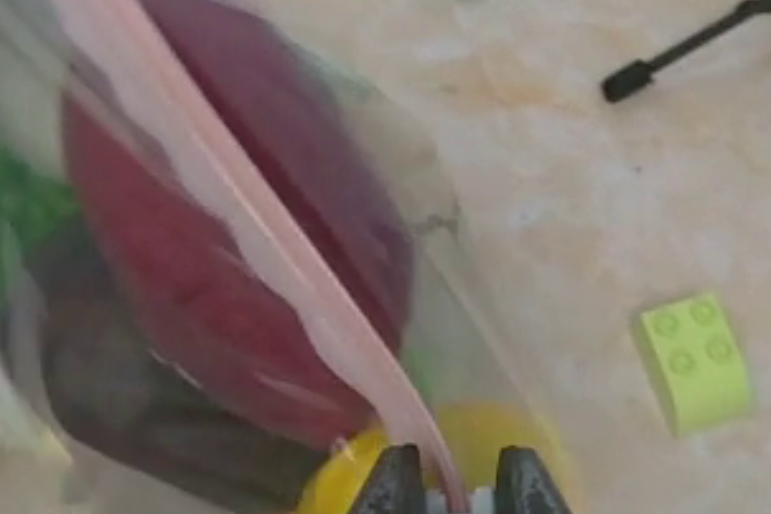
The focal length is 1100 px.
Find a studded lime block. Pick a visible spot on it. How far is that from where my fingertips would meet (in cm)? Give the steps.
Where the fingertips would meet: pixel (469, 468), depth ≈ 14.9 cm
Studded lime block: pixel (683, 332), depth ≈ 42.7 cm
Ahead = object depth - fingertip depth = 42.7 - 14.9 = 27.8 cm
Right of the fingertips ≈ 7.5 cm
Down from the fingertips ≈ -1.4 cm
Total distance = √(ahead² + right² + down²) = √(27.8² + 7.5² + (-1.4)²) = 28.8 cm
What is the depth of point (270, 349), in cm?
17.1
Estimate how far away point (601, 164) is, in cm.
46.9
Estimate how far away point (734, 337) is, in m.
0.450
